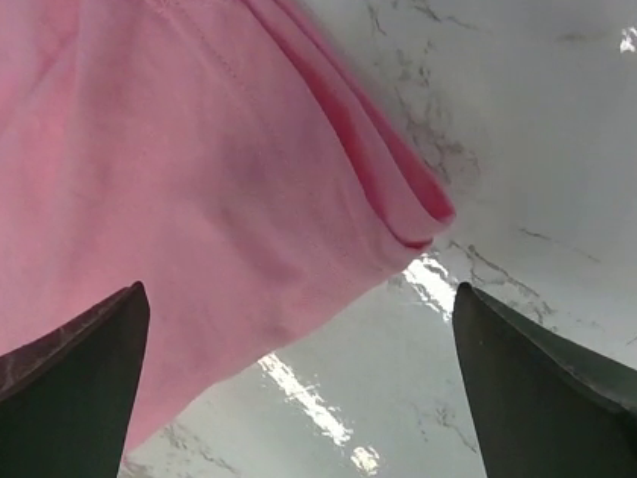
Q: checking depth order, the spot at pixel <561, 2> or the spot at pixel <150, 278> nearer the camera?
A) the spot at pixel <561, 2>
B) the spot at pixel <150, 278>
A: A
Q: Compute the depth of the spot at pixel <385, 330> in camera coordinates.
A) 18.2 centimetres
B) 10.0 centimetres
A: A
Q: Would you say the spot at pixel <419, 348> or the spot at pixel <190, 377> is farther from the camera?
A) the spot at pixel <190, 377>
B) the spot at pixel <419, 348>
A: A
Q: Give me the range from the camera to the spot at pixel <590, 293>.
A) 10.1 centimetres
B) 15.7 centimetres
A: B
Q: So how far away from us is the spot at pixel <193, 125> in this picture?
A) 27.1 centimetres
B) 17.7 centimetres
A: B
Q: Tell me the distance between the spot at pixel <193, 125> and the spot at pixel <419, 348>.
A) 9.6 centimetres
B) 45.7 centimetres
C) 16.1 centimetres
D) 27.1 centimetres
A: A
